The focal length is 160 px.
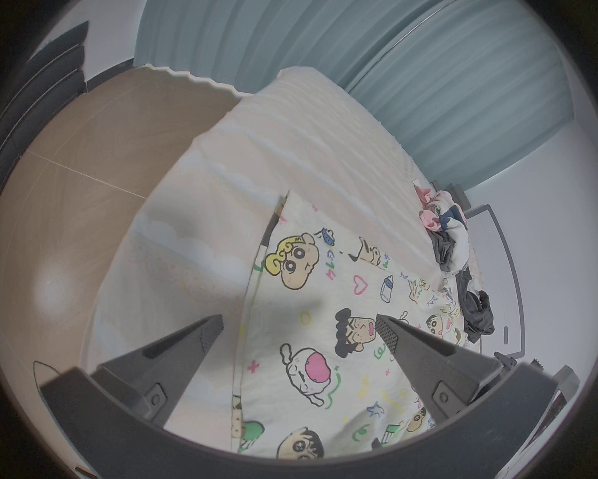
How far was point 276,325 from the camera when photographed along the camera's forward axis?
0.331 ft

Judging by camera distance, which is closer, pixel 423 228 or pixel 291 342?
pixel 291 342

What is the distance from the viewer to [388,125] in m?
0.963

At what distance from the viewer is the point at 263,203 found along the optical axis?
141 mm

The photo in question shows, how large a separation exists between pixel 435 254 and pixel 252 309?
0.515 m

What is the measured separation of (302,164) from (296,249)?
121 millimetres

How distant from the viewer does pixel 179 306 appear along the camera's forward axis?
0.075 meters

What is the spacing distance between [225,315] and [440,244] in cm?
54.6

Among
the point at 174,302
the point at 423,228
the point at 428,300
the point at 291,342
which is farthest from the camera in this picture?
the point at 423,228

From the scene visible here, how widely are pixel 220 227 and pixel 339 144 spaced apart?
284mm

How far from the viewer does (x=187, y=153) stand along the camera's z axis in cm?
13.4

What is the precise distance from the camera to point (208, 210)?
0.111 meters

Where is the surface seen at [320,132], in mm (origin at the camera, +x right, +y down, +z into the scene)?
(40, -196, 261)

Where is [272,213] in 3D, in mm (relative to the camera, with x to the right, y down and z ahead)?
(-23, -23, 141)

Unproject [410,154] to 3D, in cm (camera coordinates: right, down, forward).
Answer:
(97.8, -74.8, 113.5)

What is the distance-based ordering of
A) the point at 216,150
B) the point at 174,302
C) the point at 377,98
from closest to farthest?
the point at 174,302, the point at 216,150, the point at 377,98

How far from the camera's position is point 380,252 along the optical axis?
0.613 feet

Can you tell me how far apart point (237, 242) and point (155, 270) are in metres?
0.058

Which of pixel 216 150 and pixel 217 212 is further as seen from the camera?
pixel 216 150

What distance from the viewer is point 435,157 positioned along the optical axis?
1.089m

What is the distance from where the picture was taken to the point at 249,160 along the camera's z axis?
153mm

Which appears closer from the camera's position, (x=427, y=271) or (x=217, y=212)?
(x=217, y=212)

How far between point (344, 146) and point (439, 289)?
1.308ft
